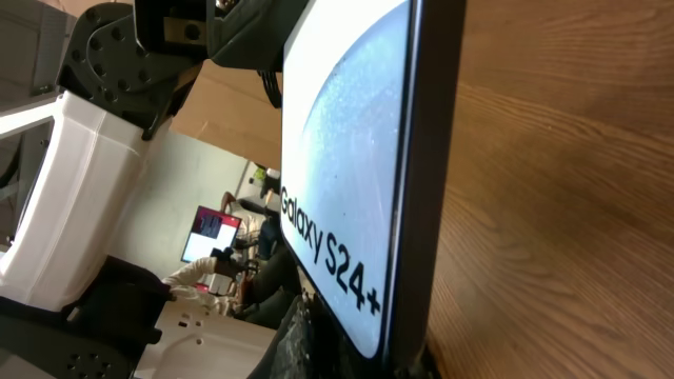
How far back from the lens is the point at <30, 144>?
3118 millimetres
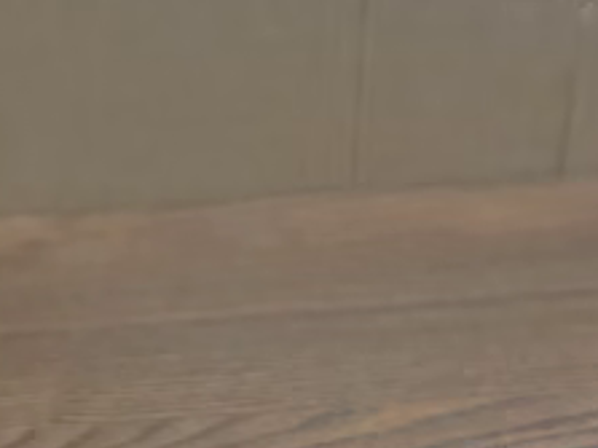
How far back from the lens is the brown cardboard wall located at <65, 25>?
548 millimetres
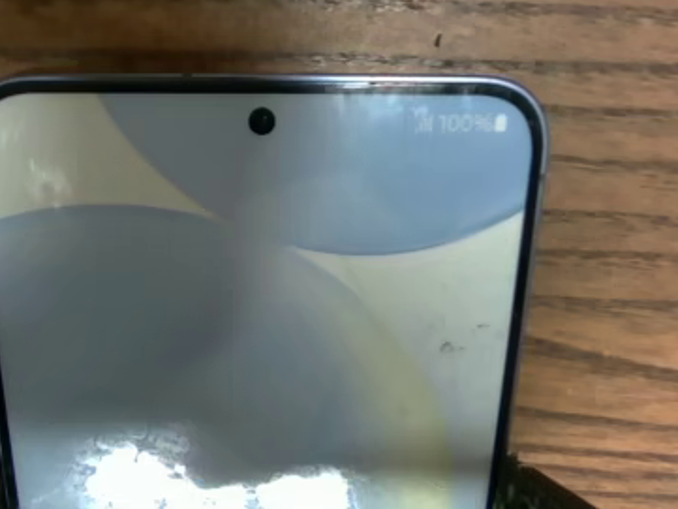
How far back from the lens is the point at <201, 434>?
90 millimetres
